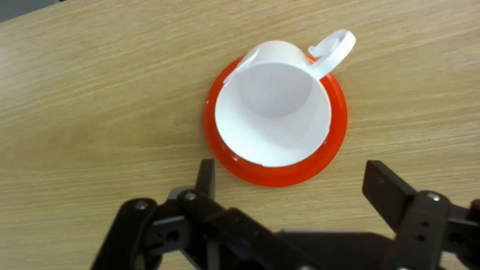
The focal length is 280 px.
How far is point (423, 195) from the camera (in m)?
0.118
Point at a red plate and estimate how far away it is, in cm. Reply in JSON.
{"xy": [287, 175], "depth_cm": 28.3}
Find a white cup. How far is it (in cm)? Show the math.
Location: (272, 105)
Edges: (228, 75), (330, 106)
Apparent size = √((330 - 228)² + (106 - 75)²) = 107 px
Real size ≈ 7.0 cm
Depth = focal length · real size / apparent size = 280 · 7.0 / 107 = 18.3 cm
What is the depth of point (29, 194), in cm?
35.2
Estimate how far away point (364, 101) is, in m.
0.261
